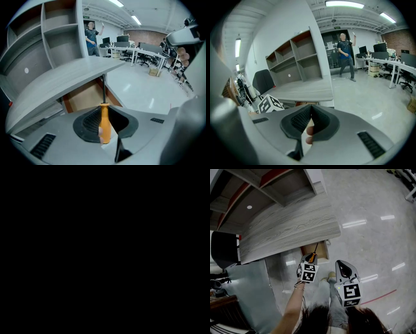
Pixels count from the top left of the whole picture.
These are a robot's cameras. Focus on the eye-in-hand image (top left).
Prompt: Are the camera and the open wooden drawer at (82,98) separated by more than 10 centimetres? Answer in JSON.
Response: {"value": true}

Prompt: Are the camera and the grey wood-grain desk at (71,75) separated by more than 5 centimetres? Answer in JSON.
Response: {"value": true}

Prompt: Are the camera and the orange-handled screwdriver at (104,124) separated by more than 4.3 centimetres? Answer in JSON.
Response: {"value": true}

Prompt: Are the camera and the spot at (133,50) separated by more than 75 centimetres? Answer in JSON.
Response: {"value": true}

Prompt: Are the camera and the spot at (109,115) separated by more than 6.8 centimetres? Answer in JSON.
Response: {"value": true}

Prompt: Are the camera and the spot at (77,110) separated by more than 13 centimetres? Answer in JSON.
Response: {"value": true}

